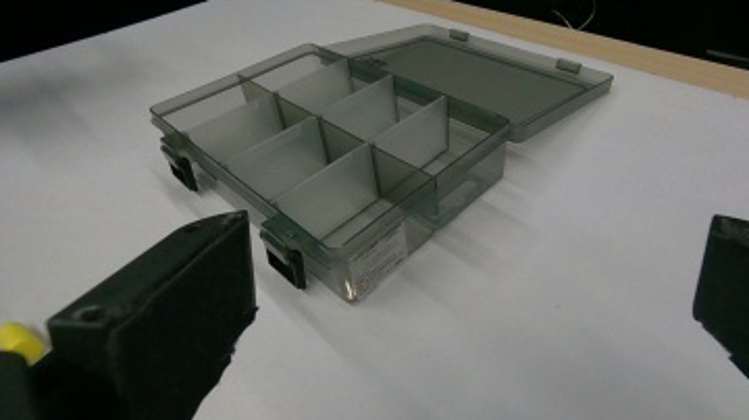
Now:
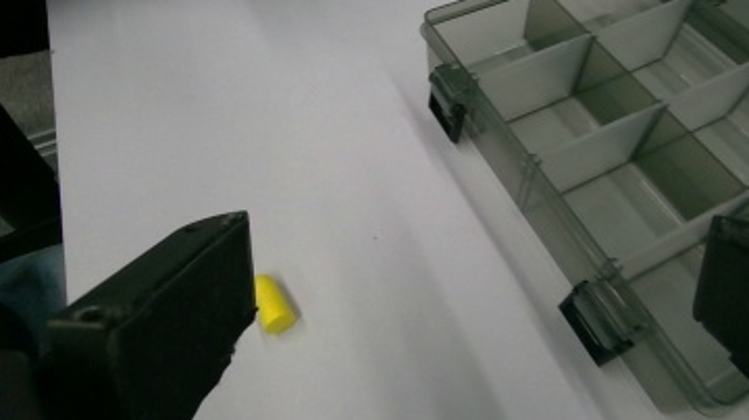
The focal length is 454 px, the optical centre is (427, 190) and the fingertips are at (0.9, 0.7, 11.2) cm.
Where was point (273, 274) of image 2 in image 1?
[29, 325]
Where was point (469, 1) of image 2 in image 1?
[187, 95]
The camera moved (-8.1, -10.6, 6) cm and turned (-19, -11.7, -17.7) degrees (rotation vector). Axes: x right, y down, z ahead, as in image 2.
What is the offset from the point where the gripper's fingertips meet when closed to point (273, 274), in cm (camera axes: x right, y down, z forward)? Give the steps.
Same point in image 1: (29, 325)
Lens distortion: small
Corrected for the turn = (29, 325) rotated by (19, 11.7, 17.7) degrees = (172, 69)
Disparity in y = 69 − 274 = -205 px
Pixels from centre = 69 − 190 = -121 px
Depth = (focal length × move down − pixels from centre × move ahead) ÷ disparity = (454 × (-10.6) − (-121) × 6) ÷ (-205) = (-4812.4 − (-726)) ÷ (-205) = -4086.4 ÷ (-205) = 19.9 cm
Right of the camera = (x − centre x) × depth ÷ focal length = (273 − 427) × 19.9 ÷ 454 = -6.8 cm
Down from the camera = (y − centre y) × depth ÷ focal length = (274 − 190) × 19.9 ÷ 454 = 3.7 cm
Offset = (right, down, depth) − fingertips = (-6.8, 3.7, 19.9) − (0.9, 0.7, 11.2) = (-7.7, 3.0, 8.7) cm
Between the fingers? no
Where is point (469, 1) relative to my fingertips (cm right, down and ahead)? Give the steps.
Same point in image 1: (187, 95)
Lens distortion: small
Corrected for the turn = (187, 95) rotated by (19, 11.7, 17.7) degrees = (333, -127)
Disparity in x = 333 − 469 = -136 px
Pixels from centre = 333 − 427 = -94 px
Depth = (focal length × move right − pixels from centre × move ahead) ÷ disparity = (454 × (-8.1) − (-94) × 6) ÷ (-136) = (-3677.4 − (-564)) ÷ (-136) = -3113.4 ÷ (-136) = 22.9 cm
Right of the camera = (x − centre x) × depth ÷ focal length = (469 − 427) × 22.9 ÷ 454 = 2.1 cm
Down from the camera = (y − centre y) × depth ÷ focal length = (1 − 190) × 22.9 ÷ 454 = -9.5 cm
Offset = (right, down, depth) − fingertips = (2.1, -9.5, 22.9) − (0.9, 0.7, 11.2) = (1.2, -10.2, 11.7) cm
Between the fingers? no
